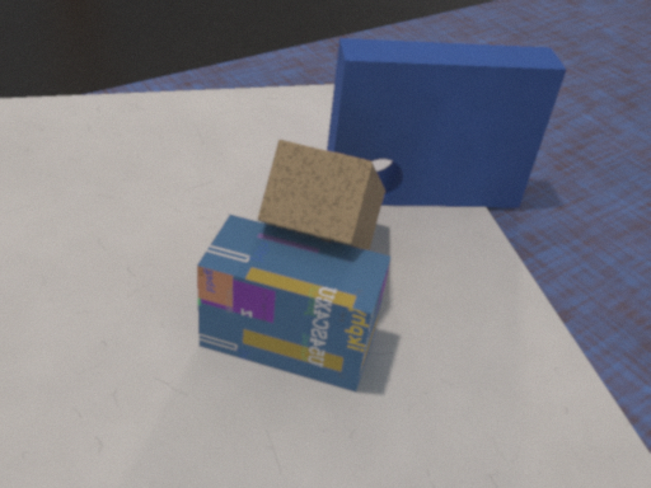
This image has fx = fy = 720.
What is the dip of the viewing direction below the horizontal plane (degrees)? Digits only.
41
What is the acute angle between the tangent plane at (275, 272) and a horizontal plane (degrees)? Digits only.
0
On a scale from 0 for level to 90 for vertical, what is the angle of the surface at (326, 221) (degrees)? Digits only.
47
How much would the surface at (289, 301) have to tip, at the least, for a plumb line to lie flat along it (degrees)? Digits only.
0
